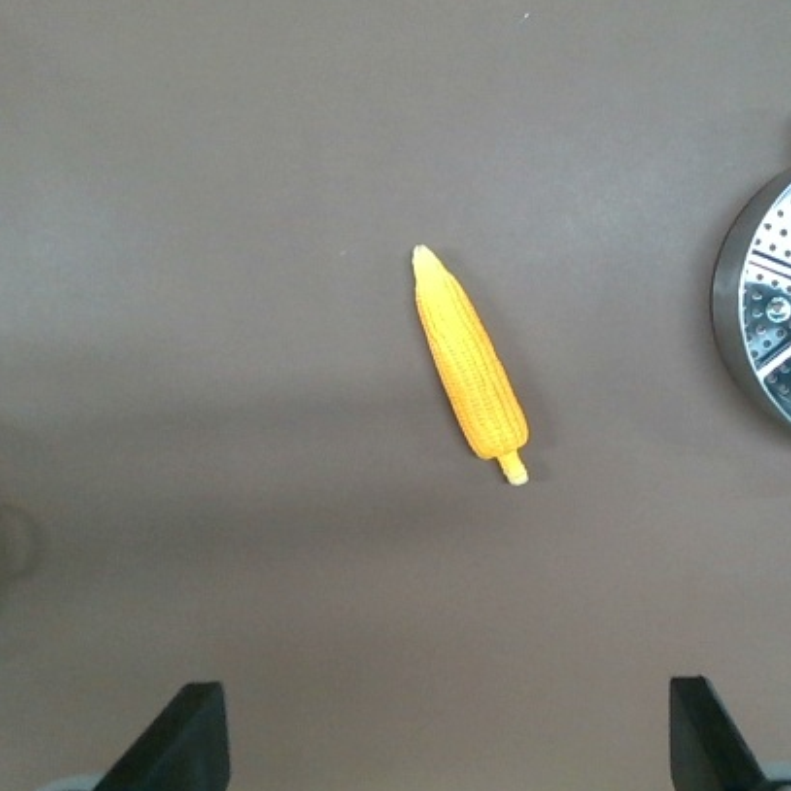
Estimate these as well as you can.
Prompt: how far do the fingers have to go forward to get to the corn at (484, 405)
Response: Around 43.7 cm to go.

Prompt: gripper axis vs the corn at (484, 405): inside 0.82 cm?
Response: no

